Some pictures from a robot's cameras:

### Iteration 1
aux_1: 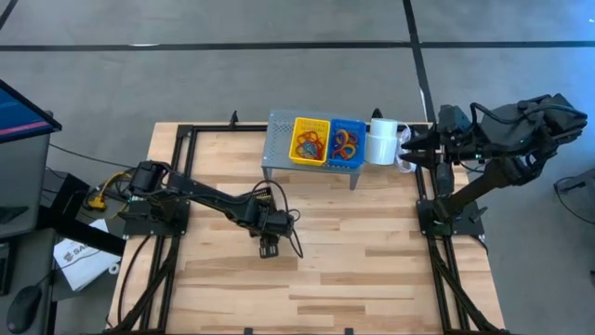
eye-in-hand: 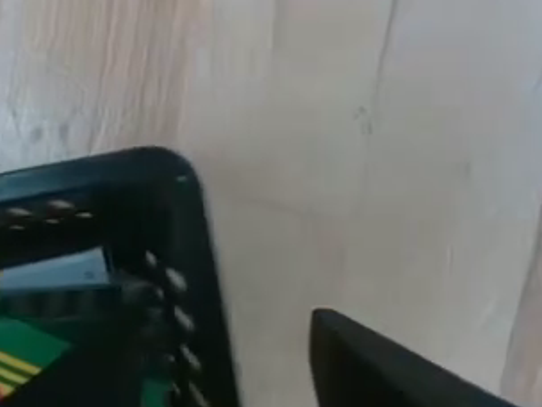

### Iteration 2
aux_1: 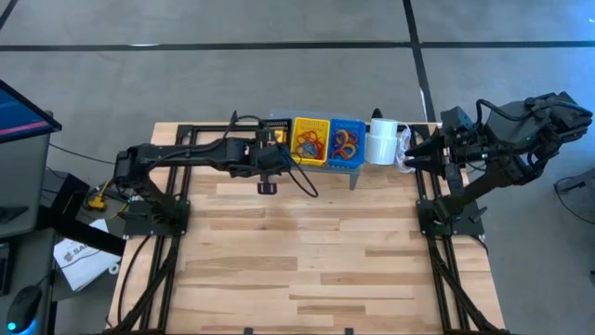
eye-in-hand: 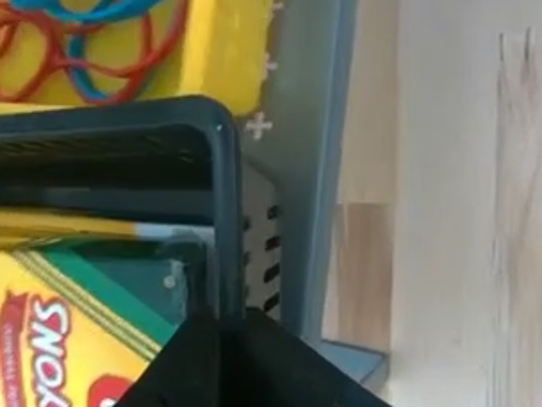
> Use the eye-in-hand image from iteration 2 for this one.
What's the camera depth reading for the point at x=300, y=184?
15.8 centimeters
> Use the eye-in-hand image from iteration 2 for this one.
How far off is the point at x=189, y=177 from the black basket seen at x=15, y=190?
6.6 centimeters
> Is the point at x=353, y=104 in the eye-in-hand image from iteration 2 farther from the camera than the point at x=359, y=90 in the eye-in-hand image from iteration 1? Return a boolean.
true
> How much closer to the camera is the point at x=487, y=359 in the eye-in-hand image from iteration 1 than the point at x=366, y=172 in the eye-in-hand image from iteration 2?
16.2 centimeters
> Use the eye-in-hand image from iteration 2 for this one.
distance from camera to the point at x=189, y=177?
13.4 centimeters
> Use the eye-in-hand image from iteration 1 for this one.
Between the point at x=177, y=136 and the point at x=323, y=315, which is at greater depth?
the point at x=177, y=136
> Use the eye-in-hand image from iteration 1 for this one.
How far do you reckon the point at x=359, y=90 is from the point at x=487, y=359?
7.1 centimeters
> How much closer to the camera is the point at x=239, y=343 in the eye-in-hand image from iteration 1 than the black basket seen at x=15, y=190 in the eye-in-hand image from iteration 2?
2.9 centimeters
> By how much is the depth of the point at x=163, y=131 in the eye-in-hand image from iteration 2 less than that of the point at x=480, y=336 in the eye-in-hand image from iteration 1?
3.8 centimeters
